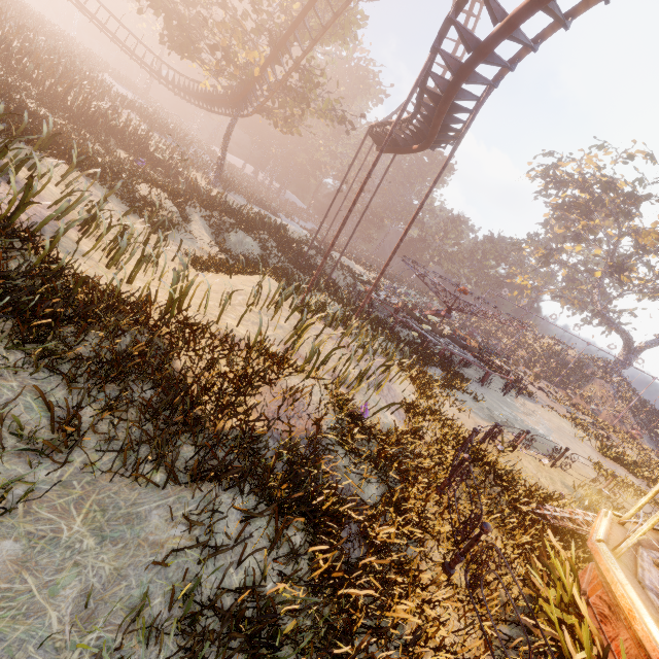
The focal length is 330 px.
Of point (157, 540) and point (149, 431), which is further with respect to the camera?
point (149, 431)

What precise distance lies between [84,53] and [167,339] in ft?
181

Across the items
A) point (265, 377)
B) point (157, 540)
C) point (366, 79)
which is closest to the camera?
point (157, 540)

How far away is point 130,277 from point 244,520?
6101 millimetres

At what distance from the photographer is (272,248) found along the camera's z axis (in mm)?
19938

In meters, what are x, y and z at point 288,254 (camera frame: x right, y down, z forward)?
(-2.71, -4.98, 21.98)

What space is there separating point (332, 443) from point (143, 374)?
331 cm

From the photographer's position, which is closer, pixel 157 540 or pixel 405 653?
pixel 157 540

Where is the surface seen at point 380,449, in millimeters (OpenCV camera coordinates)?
(1099, 2585, 7102)

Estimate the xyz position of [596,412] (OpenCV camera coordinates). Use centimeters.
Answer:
(2859, 887, 3525)

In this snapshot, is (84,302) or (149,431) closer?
(149,431)

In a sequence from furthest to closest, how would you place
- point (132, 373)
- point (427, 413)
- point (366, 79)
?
point (366, 79)
point (427, 413)
point (132, 373)

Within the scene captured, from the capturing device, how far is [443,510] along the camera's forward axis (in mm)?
6891

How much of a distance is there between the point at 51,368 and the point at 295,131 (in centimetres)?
3701

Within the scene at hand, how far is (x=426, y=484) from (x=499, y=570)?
193 centimetres

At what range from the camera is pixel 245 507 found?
3.85m

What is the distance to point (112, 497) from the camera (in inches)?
129

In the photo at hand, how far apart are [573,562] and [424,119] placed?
14434 millimetres

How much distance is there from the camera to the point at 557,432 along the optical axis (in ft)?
58.6

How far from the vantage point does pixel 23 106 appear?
41.1 feet

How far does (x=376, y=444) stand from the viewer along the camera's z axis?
7.67 meters

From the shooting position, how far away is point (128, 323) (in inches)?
228

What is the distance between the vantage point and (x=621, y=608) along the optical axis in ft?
15.5
